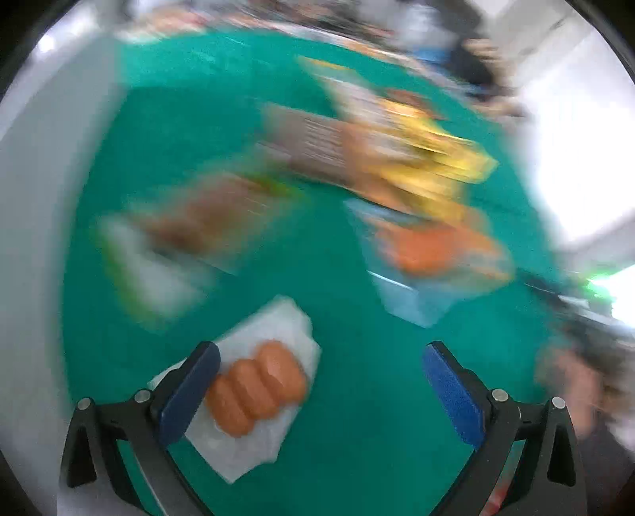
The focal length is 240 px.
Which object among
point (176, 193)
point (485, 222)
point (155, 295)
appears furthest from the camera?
point (485, 222)

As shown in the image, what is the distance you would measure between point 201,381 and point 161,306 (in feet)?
0.18

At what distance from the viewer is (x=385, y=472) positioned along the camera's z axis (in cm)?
11.8

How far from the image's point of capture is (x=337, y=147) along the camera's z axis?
0.17 meters

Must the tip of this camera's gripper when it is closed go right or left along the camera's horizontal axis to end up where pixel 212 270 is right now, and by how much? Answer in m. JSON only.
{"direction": "left", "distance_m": 0.059}

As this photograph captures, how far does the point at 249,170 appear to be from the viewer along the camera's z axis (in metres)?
0.15

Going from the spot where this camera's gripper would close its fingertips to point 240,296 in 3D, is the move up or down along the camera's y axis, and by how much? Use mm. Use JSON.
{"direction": "up", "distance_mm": 22}

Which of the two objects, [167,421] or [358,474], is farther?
[358,474]

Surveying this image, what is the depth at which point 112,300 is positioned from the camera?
0.10m

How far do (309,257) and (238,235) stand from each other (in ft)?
0.15

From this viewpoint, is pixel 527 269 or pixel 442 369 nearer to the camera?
pixel 442 369

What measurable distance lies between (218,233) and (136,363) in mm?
89

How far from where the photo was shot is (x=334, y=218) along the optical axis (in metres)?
0.17

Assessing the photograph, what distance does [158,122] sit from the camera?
14.2cm

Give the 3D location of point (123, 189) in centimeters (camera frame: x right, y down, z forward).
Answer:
(-13.4, -5.7, 11.9)

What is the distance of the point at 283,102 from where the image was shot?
0.19 meters

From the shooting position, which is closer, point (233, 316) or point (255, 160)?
point (233, 316)

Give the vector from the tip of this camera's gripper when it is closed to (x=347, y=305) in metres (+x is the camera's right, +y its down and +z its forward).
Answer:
(0.017, -0.015, 0.017)

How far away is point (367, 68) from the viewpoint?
0.947 feet

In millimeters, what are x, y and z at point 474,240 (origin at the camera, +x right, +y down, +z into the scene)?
(158, -33, 212)

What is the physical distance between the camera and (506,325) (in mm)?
201

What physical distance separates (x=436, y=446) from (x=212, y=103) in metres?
0.34

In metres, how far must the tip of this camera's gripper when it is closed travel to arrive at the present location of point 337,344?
0.01

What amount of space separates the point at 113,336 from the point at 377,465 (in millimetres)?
176

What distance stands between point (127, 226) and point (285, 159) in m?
0.11

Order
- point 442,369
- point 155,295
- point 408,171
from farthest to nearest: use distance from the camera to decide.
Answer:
point 408,171 → point 155,295 → point 442,369

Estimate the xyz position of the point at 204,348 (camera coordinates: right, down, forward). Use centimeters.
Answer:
(-4.8, 3.1, 9.0)
